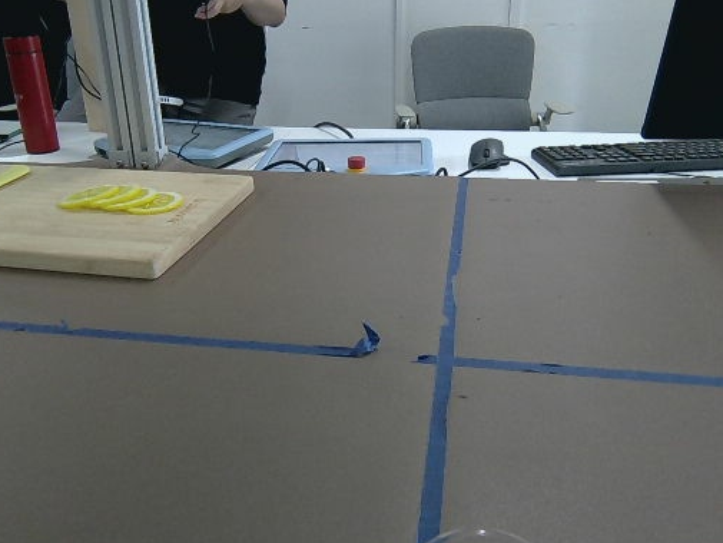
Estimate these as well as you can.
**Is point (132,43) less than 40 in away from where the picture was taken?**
yep

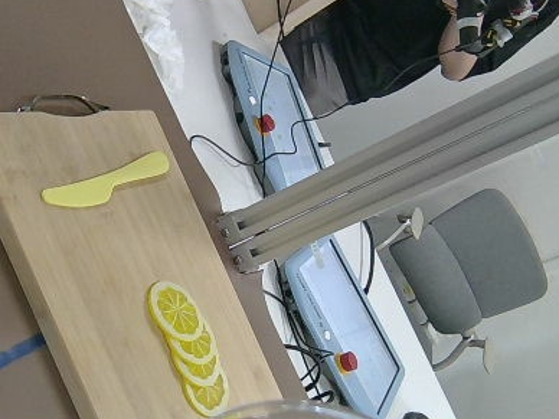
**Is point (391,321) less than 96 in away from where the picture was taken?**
yep

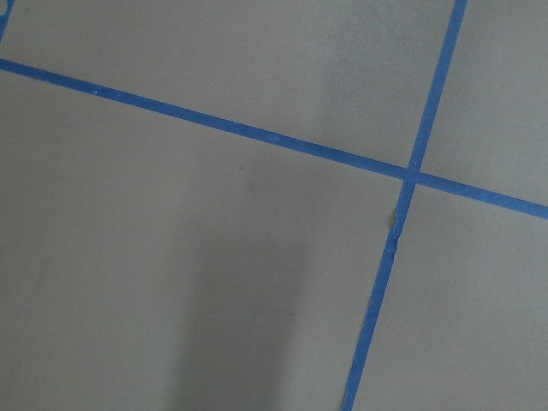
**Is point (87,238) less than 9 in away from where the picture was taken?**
nope

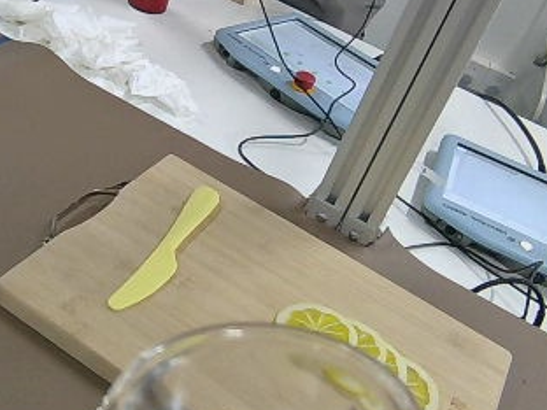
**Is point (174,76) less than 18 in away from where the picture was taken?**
nope

